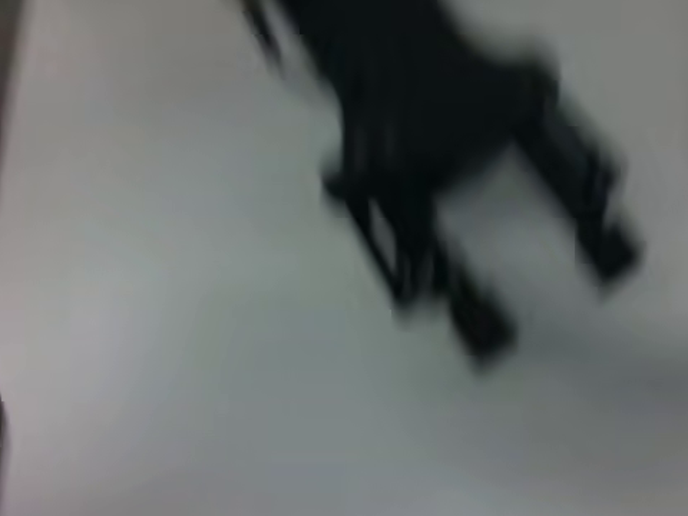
> farther from camera: the surface at (551, 505) or the surface at (181, 247)?
the surface at (181, 247)
> farther from camera: the surface at (146, 432) or the surface at (46, 270)?
the surface at (46, 270)
> How far are the surface at (46, 270) and the surface at (495, 267) from each other? Report lengths in cm. A rough figure will do.
around 23 centimetres
> What is the distance between the camera and the surface at (357, 363)? Report lengths in cm. A rough figure will do.
around 39 centimetres
> please estimate depth for the surface at (582, 406)
Report lengths in cm. A rough figure will do.
around 36 centimetres
